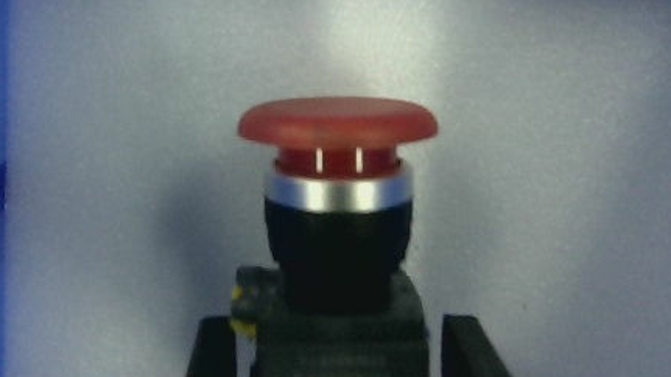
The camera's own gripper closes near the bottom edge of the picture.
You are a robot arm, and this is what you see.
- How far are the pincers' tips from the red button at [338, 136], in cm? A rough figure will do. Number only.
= 6
